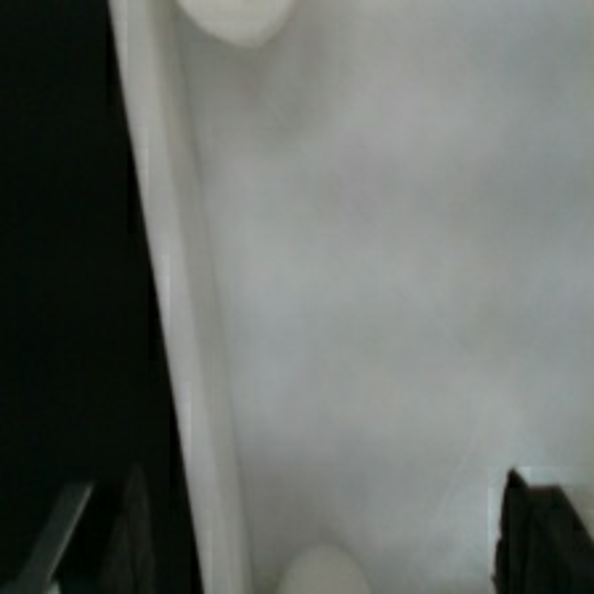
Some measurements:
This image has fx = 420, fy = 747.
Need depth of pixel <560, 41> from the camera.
4.4in.
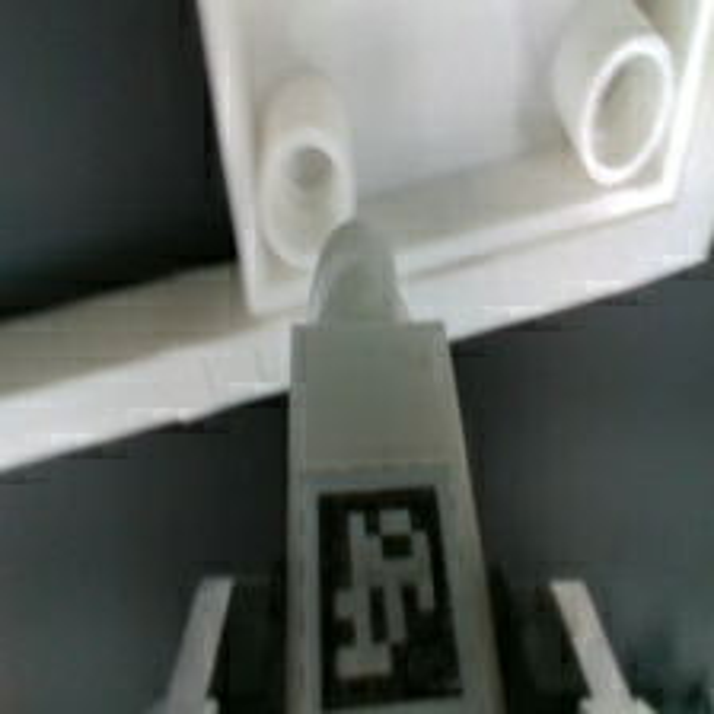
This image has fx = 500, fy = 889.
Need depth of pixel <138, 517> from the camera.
10.3in.
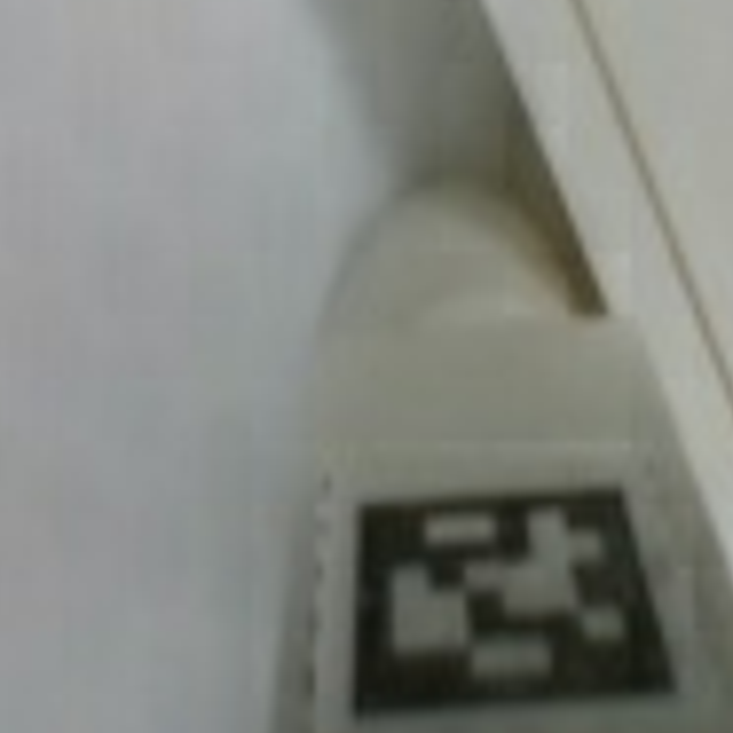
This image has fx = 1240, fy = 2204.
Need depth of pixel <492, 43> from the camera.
5.4in.
